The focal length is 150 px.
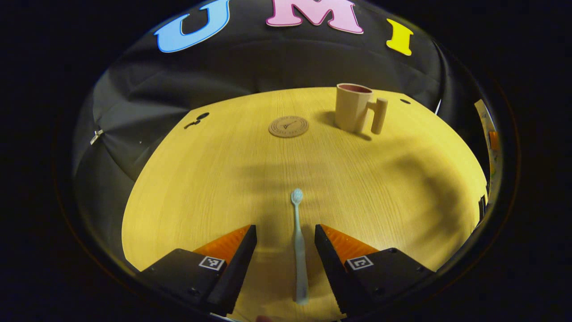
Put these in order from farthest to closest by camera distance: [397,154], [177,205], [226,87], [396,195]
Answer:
[226,87]
[397,154]
[177,205]
[396,195]

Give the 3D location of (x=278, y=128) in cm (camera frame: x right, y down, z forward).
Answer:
(-1.7, -9.2, 30.9)

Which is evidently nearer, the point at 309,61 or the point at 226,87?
the point at 309,61

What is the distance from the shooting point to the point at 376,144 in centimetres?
23.9

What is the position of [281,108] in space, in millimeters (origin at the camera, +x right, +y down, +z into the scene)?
(-13, -188, 388)

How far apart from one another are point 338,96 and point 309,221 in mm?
257

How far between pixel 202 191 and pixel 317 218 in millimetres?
186

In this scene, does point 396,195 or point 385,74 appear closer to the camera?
point 396,195

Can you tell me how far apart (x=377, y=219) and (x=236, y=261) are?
0.17 metres

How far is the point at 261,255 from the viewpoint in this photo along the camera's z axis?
132 millimetres

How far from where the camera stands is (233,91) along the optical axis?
18.99 inches

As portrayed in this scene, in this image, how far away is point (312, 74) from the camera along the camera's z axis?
44.4cm

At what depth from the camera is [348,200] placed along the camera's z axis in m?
0.17

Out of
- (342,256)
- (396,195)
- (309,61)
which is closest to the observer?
(342,256)

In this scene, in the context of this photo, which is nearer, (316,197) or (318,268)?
(318,268)

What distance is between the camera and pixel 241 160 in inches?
9.84

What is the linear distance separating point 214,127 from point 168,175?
7.87 inches

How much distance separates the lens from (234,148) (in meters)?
0.28

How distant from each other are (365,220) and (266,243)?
12.5 cm

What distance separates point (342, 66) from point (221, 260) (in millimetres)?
661

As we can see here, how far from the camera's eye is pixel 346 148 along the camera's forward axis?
24.1cm

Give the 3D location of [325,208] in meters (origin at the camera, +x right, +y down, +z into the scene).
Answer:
(0.051, 0.063, 0.167)

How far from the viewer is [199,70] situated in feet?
1.14
